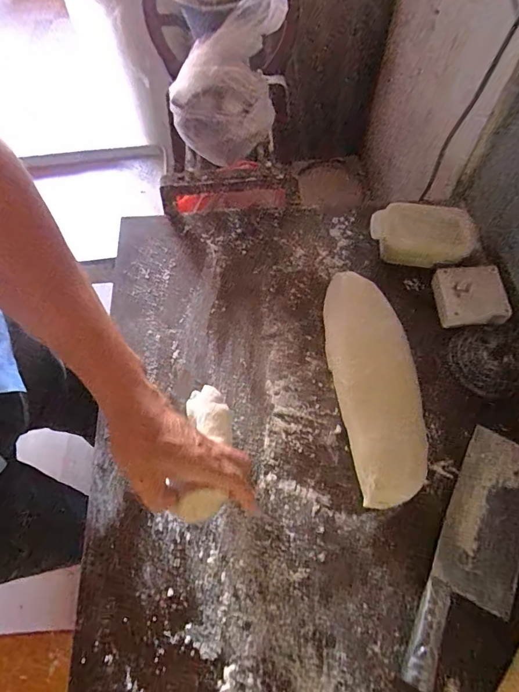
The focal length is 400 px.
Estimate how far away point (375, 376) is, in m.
0.483
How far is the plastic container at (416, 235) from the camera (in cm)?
63.3
